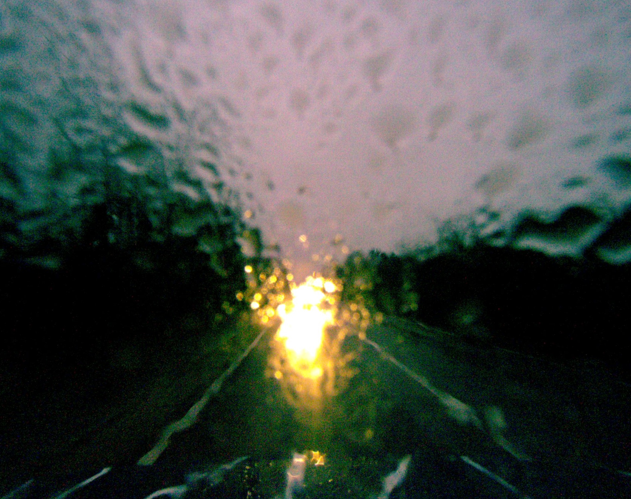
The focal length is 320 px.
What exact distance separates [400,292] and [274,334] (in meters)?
25.1

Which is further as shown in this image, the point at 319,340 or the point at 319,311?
the point at 319,311

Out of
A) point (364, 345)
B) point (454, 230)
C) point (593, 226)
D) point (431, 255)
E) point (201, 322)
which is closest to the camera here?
point (364, 345)

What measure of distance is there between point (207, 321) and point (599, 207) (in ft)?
87.4

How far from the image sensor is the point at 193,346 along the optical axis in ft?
35.2

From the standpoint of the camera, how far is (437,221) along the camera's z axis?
82.3m

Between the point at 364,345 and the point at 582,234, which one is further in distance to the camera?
the point at 582,234

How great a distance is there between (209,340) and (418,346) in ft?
25.0

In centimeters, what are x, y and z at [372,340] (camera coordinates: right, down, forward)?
(183, 295, 1023)

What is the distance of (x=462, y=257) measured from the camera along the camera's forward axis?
41.4 meters

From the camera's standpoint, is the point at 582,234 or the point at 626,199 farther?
the point at 582,234

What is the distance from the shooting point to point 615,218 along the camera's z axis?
22.4 meters

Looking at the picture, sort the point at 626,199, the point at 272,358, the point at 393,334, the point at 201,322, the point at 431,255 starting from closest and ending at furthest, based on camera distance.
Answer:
the point at 272,358
the point at 393,334
the point at 201,322
the point at 626,199
the point at 431,255

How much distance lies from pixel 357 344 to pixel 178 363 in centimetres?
505

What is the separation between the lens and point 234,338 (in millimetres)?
12243

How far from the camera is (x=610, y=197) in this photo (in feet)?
74.0

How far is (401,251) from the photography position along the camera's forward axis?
31.5 meters

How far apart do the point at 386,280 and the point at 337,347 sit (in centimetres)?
5201

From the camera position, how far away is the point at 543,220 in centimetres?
2833

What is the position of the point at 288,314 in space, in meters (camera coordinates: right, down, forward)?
(-1.96, 4.60, 22.19)

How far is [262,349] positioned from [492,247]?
36103 millimetres

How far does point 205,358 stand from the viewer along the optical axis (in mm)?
8639

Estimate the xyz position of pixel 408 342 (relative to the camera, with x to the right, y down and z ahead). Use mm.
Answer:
(2876, 2907, 9865)
